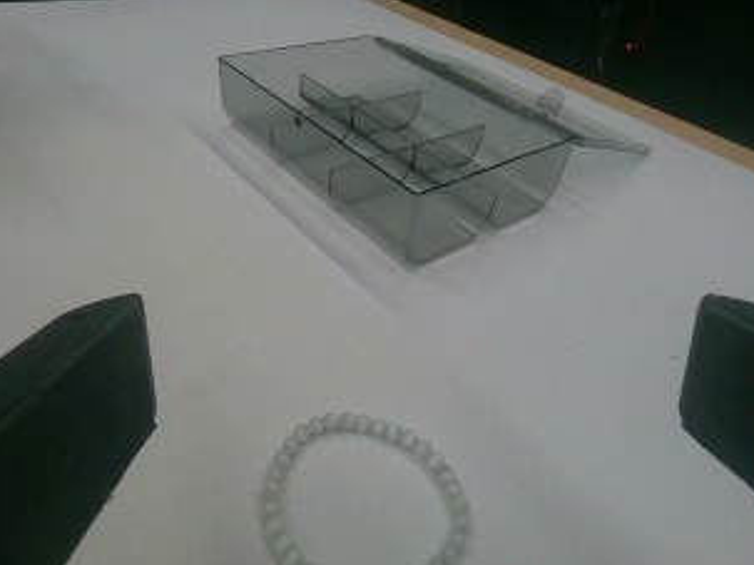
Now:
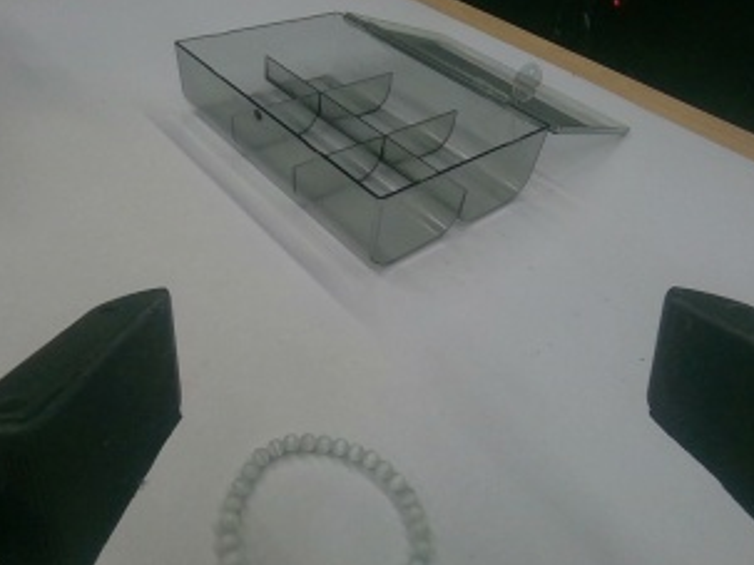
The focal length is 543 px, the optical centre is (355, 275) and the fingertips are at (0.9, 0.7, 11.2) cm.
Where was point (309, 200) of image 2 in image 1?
[344, 203]
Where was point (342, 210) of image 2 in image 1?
[376, 212]
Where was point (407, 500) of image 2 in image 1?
[446, 478]
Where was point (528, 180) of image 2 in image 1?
[554, 192]
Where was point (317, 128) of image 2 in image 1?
[350, 140]
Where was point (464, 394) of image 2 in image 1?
[497, 384]
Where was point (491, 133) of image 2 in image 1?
[518, 145]
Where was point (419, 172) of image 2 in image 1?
[451, 177]
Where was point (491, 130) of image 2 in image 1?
[518, 143]
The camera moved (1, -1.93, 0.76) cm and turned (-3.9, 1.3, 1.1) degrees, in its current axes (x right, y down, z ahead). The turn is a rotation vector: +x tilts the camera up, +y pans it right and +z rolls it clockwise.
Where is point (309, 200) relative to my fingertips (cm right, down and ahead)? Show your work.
Match in image 1: (344, 203)
Lens distortion: small
Without the rotation = (344, 203) rotated by (3.9, -1.3, -1.1) degrees = (330, 165)
Parallax in y = 165 - 200 = -35 px
Pixels from centre = 165 - 275 = -110 px
Depth = (focal length * move down - pixels from centre * move ahead) / parallax = (543 * (-1.93) - (-110) * 0.76) / (-35) = (-1047.99 - (-83.6)) / (-35) = -964.39 / (-35) = 27.6 cm
Right of the camera = (x - centre x) * depth / focal length = (309 - 355) * 27.6 / 543 = -2.3 cm
Down from the camera = (y - centre y) * depth / focal length = (200 - 275) * 27.6 / 543 = -3.8 cm
Offset = (right, down, depth) - fingertips = (-2.3, -3.8, 27.6) - (0.9, 0.7, 11.2) = (-3.2, -4.5, 16.4) cm
Is that point where the fingertips would close? no
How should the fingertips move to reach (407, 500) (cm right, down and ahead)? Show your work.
Match in image 1: (446, 478)
Lens distortion: small
Without the rotation = (446, 478) rotated by (3.9, -1.3, -1.1) degrees = (435, 435)
Parallax in y = 435 - 500 = -65 px
Pixels from centre = 435 - 275 = 160 px
Depth = (focal length * move down - pixels from centre * move ahead) / parallax = (543 * (-1.93) - 160 * 0.76) / (-65) = (-1047.99 - 121.6) / (-65) = -1169.59 / (-65) = 18.0 cm
Right of the camera = (x - centre x) * depth / focal length = (407 - 355) * 18.0 / 543 = 1.7 cm
Down from the camera = (y - centre y) * depth / focal length = (500 - 275) * 18.0 / 543 = 7.5 cm
Offset = (right, down, depth) - fingertips = (1.7, 7.5, 18.0) - (0.9, 0.7, 11.2) = (0.8, 6.8, 6.8) cm
Is that point where the fingertips would close? no
